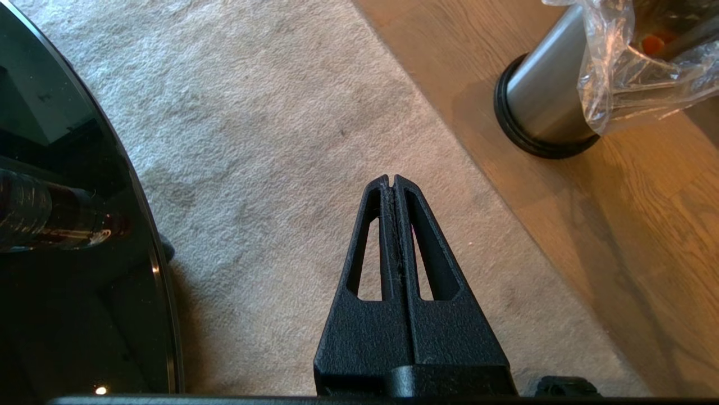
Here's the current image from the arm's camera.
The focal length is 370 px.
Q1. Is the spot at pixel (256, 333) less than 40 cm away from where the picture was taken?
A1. No

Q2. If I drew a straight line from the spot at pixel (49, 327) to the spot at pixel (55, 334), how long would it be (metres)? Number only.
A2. 0.007

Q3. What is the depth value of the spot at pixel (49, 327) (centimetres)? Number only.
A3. 24.0

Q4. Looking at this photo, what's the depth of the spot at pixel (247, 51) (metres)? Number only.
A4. 0.773

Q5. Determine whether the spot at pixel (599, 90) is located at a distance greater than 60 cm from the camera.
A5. No

